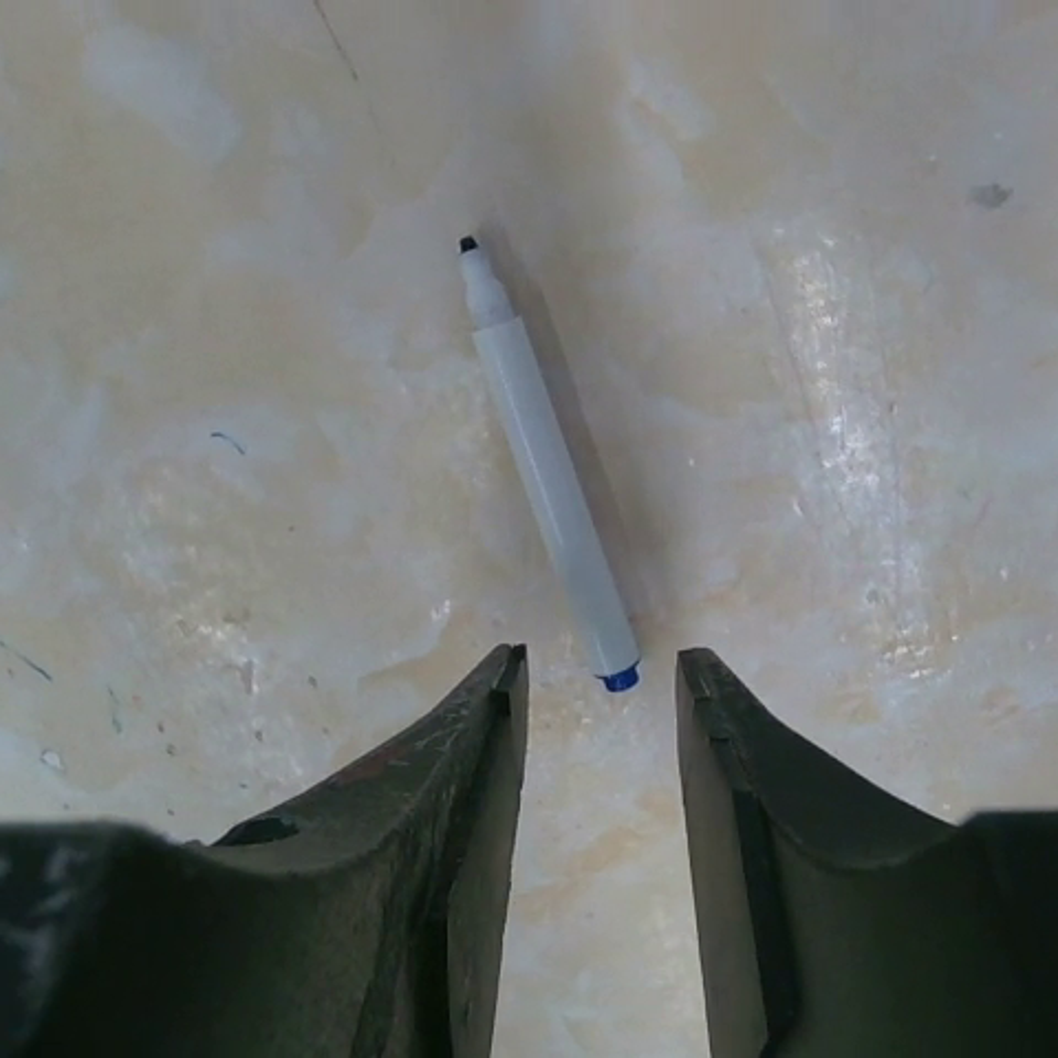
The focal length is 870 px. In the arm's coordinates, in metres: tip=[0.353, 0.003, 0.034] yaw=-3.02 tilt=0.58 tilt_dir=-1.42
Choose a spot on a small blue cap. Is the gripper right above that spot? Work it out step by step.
Small blue cap: pixel (629, 677)
Going straight down, the gripper lands at: (606, 624)
Offset right in the picture ≈ 0.005 m
Offset up in the picture ≈ -0.012 m
Picture right, in the arm's axes = (cos(yaw), sin(yaw)) = (cos(-3.02), sin(-3.02)) = (-0.993, -0.121)
Picture up, in the arm's axes = (-sin(yaw), cos(yaw)) = (0.121, -0.993)
Move = offset right · picture right + offset up · picture up = 0.005 · (-0.993, -0.121) + (-0.012) · (0.121, -0.993) = (-0.006, 0.011) m
Target = tip + move = (0.353, 0.003) + (-0.006, 0.011) = (0.347, 0.014) m
Distance to move = √((-0.006)² + 0.011²) = 0.013 m
Lined up (within 0.02 m)? 0.013 < 0.02, so yes
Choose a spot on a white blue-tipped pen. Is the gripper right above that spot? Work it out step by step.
White blue-tipped pen: pixel (501, 336)
Going straight down, the gripper lands at: (606, 624)
Offset right in the picture ≈ -0.018 m
Offset up in the picture ≈ 0.053 m
Picture right, in the arm's axes = (cos(yaw), sin(yaw)) = (cos(-3.02), sin(-3.02)) = (-0.993, -0.121)
Picture up, in the arm's axes = (-sin(yaw), cos(yaw)) = (0.121, -0.993)
Move = offset right · picture right + offset up · picture up = -0.018 · (-0.993, -0.121) + 0.053 · (0.121, -0.993) = (0.024, -0.050) m
Target = tip + move = (0.353, 0.003) + (0.024, -0.050) = (0.377, -0.047) m
Distance to move = √(0.024² + (-0.050)²) = 0.055 m
Lined up (within 0.02 m)? 0.055 ≥ 0.02, so no
